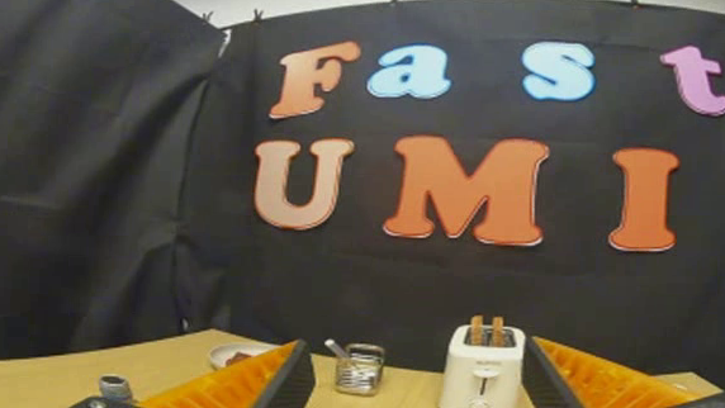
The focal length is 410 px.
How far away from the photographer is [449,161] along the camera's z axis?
1055mm

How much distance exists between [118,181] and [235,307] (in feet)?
2.02

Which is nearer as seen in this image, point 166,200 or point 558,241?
point 558,241

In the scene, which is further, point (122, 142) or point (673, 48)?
point (122, 142)

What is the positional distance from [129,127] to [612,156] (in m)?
1.45

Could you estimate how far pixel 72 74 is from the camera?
101.8 centimetres

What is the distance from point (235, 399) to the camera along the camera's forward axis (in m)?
0.10

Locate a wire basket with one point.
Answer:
(360,369)

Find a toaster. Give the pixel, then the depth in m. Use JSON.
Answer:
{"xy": [482, 370], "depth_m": 0.569}

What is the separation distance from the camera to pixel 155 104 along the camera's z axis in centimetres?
130.0

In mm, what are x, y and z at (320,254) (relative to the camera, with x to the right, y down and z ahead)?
(-123, 164, 1176)

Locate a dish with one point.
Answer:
(238, 354)

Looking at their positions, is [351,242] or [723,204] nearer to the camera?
[723,204]

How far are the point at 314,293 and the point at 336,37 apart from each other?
3.135 feet

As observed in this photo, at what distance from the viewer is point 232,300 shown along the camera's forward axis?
130.6cm

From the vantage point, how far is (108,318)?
1136mm

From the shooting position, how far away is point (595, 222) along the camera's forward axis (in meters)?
0.86

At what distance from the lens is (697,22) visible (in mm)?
821

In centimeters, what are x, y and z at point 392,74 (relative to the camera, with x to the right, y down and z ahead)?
(8.4, -44.9, 119.2)

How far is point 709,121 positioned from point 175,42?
178.5 centimetres
